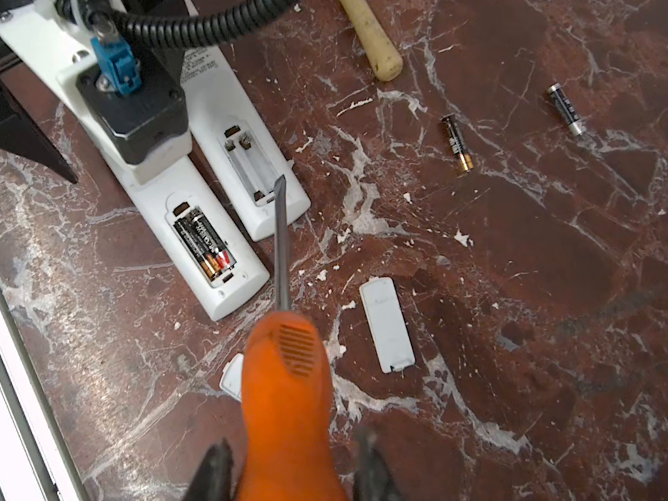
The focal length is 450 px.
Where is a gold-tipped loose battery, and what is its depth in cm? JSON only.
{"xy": [457, 144], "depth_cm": 34.6}
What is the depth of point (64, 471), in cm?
29.1
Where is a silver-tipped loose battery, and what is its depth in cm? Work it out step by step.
Location: (565, 109)
Edges: (551, 86), (580, 135)
Apparent size = √((580 − 551)² + (135 − 86)²) = 57 px
True size ≈ 4.4 cm
Depth = focal length × true size ÷ apparent size = 450 × 4.4 ÷ 57 = 34.7 cm
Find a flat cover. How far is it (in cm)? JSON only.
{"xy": [386, 323], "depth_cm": 32.1}
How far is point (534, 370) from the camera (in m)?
0.32
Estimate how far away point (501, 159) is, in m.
0.35
